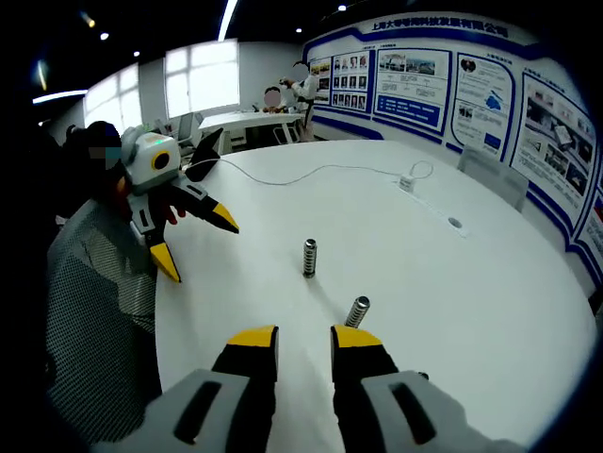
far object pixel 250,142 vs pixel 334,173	pixel 250,142
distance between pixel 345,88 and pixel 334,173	321.5 centimeters
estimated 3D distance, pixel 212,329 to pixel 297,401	12.5 centimeters
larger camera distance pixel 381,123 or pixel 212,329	pixel 381,123
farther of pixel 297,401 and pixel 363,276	pixel 363,276
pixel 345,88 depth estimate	270.7 centimeters
